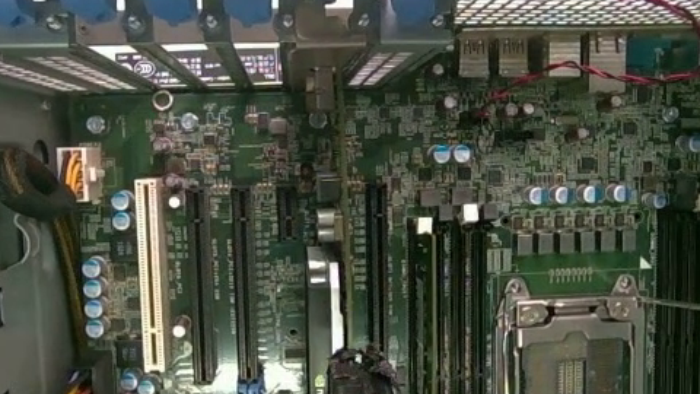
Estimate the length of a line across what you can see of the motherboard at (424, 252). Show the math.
Physical size: about 27.4 cm
Endpoints: (81, 248), (656, 256)
Size in pixels = sqrt((656 - 81)^2 + (256 - 248)^2) = 575 px
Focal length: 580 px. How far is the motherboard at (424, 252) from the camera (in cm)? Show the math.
Distance from the camera = focal length * physical size / size in pixels = 580 * 27.4 / 575 = 27.6 cm
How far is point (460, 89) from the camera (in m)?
0.266
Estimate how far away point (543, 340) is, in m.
0.275
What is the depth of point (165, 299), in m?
0.258
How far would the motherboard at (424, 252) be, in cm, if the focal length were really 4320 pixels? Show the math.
Distance from the camera = focal length * physical size / size in pixels = 4320 * 27.4 / 575 = 205.9 cm
